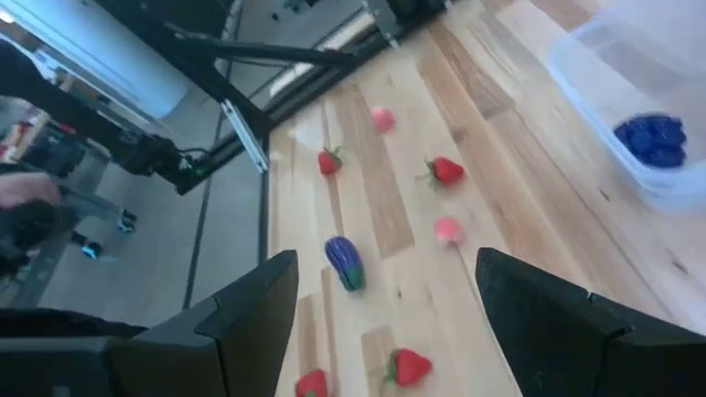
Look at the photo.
Please report the left/right offset of the red strawberry at column 314, row 378 from the gripper. Measure in inches. Digits only. Use signs: + is right.
-2.0
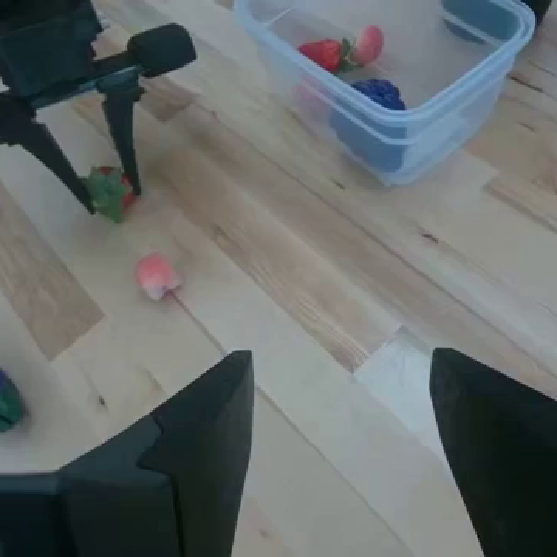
Please report the left/right offset of the red strawberry at column 367, row 48 from the gripper. Measure in inches. Digits only. Positive means right.
1.8
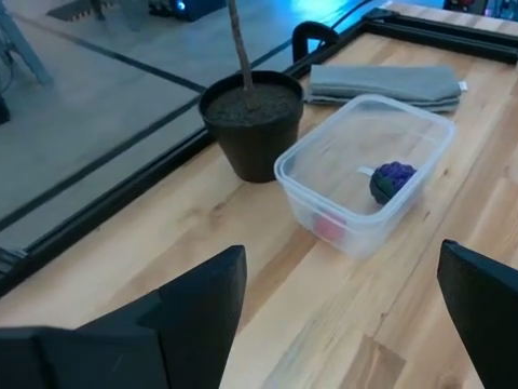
Please report the left/right offset of the black plant pot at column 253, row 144 from the gripper. Measure in inches. Digits only. Count right as positive.
-2.8
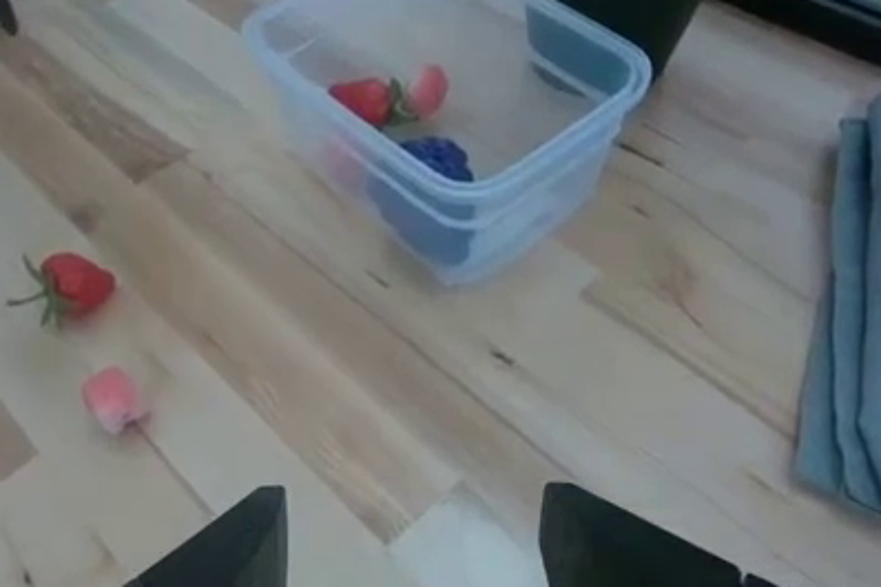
Please report the left/right offset of the red strawberry at column 76, row 282 from the gripper. Measure in inches. Digits only. Use signs: + is right.
-5.7
